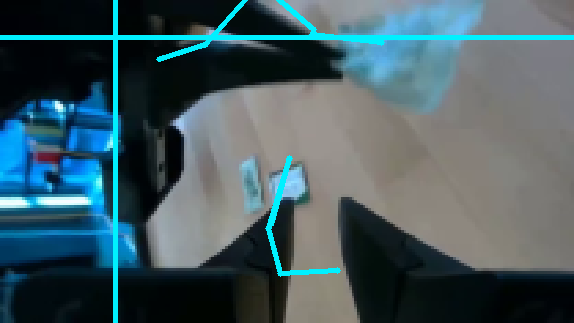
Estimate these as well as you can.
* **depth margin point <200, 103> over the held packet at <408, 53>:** 36.0cm
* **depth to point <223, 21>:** 10.7cm
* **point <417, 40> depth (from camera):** 9.5cm
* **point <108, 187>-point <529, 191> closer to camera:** point <108, 187>
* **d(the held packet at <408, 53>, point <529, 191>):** 12.3cm
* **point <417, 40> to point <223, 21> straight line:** 6.9cm
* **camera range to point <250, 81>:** 12.2cm
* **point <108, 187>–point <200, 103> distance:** 34.3cm
